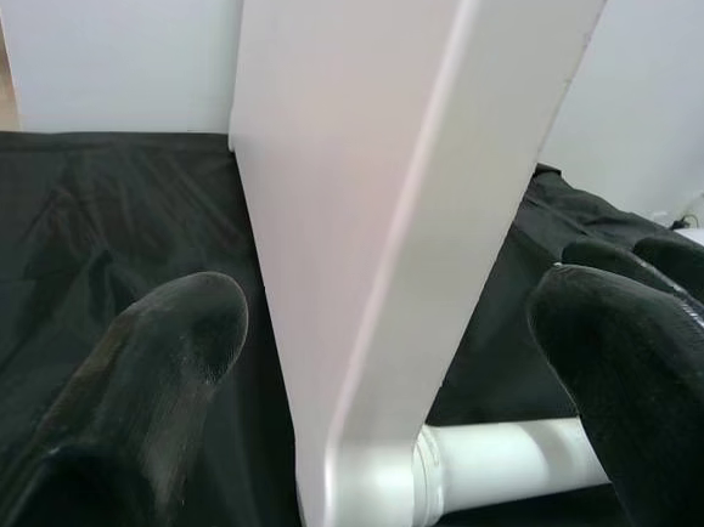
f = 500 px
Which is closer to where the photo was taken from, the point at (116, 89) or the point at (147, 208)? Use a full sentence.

Checking the point at (116, 89) against the point at (147, 208), the one with less depth is the point at (147, 208).

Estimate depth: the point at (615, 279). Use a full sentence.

Along the camera's viewing axis, the point at (615, 279) is 8.3 centimeters out.

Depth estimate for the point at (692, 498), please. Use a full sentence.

Relative to the camera, the point at (692, 498) sits at a depth of 6.0 centimeters.

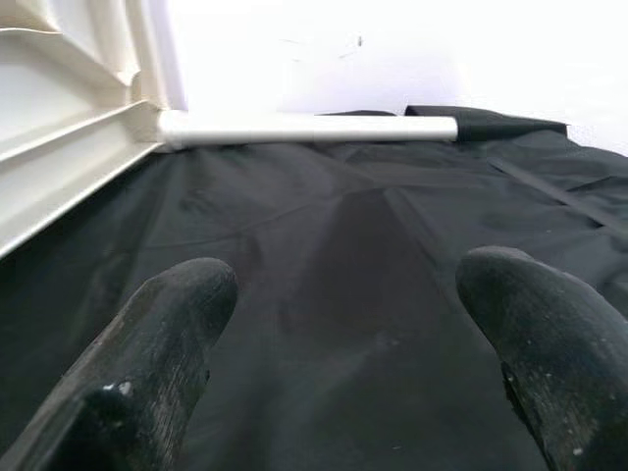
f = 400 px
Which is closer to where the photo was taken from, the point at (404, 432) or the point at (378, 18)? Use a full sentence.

Checking the point at (404, 432) against the point at (378, 18), the one with less depth is the point at (404, 432).

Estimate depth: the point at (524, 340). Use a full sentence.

Along the camera's viewing axis, the point at (524, 340) is 7.5 centimeters out.

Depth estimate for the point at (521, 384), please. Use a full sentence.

Relative to the camera, the point at (521, 384) sits at a depth of 7.7 centimeters.

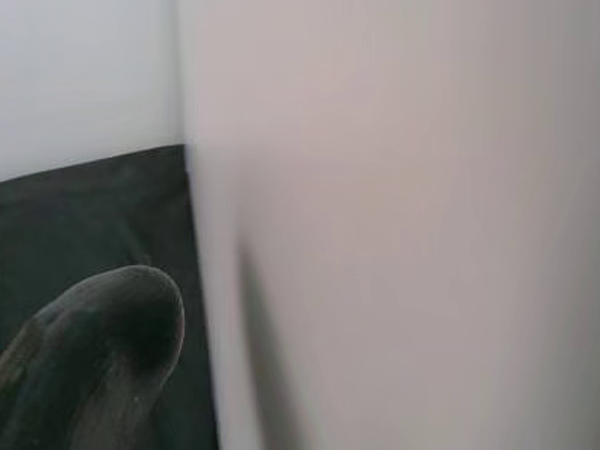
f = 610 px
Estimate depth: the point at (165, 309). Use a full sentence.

Along the camera's viewing axis, the point at (165, 309) is 8.4 centimeters out.

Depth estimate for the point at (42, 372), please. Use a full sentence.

Relative to the camera, the point at (42, 372) sits at a depth of 6.3 centimeters.

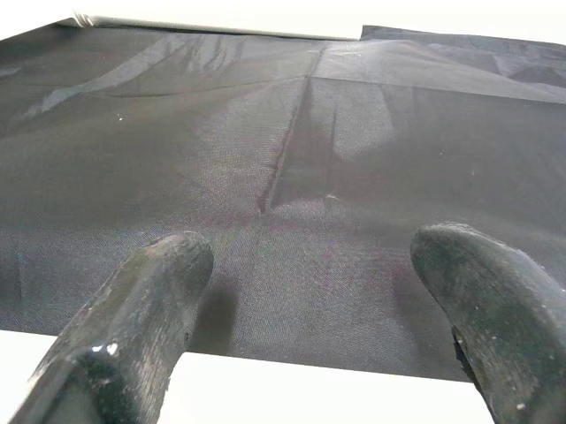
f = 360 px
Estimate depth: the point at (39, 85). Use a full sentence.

Along the camera's viewing axis, the point at (39, 85) is 28.6 centimeters out.

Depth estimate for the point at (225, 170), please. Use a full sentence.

Relative to the camera, the point at (225, 170) sits at a depth of 19.6 centimeters.

